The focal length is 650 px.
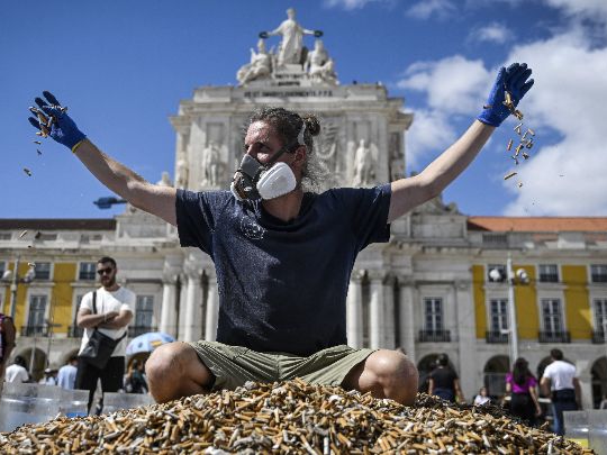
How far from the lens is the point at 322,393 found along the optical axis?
86.4 inches

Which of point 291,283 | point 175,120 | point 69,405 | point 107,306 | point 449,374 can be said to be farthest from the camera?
point 175,120

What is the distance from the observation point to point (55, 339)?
32700 mm

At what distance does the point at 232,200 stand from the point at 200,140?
30.6 meters

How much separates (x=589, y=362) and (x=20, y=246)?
1166 inches

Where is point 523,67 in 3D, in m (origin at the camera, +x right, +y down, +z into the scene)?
(1.03, -0.75, 3.10)

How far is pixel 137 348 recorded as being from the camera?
18.7 metres

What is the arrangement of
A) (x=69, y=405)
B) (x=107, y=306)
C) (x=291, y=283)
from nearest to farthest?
(x=291, y=283), (x=69, y=405), (x=107, y=306)

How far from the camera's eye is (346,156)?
32.6 meters

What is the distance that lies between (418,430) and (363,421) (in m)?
0.17

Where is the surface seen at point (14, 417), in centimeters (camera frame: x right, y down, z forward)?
(-215, 141, 477)

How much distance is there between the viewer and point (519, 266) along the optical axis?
34138 mm

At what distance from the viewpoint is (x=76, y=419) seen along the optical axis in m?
2.29

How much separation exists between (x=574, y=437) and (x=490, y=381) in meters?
28.3

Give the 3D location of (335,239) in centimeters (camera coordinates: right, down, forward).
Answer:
(14, 5, 288)

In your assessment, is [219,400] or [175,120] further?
[175,120]

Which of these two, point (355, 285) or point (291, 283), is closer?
point (291, 283)

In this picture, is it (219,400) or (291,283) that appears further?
(291,283)

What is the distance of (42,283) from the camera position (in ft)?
112

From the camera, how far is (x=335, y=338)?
9.09ft

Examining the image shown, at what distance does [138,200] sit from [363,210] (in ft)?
3.38

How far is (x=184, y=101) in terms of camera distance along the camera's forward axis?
33882mm

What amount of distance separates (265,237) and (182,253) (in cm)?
2978
